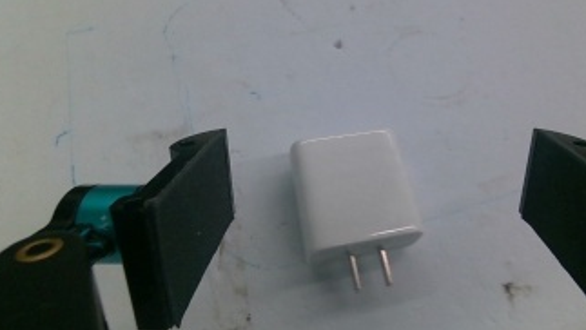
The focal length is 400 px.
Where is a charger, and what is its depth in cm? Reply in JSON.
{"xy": [354, 196], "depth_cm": 15.8}
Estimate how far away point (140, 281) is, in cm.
7.3
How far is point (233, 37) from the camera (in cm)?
22.8
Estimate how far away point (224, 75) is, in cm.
21.4
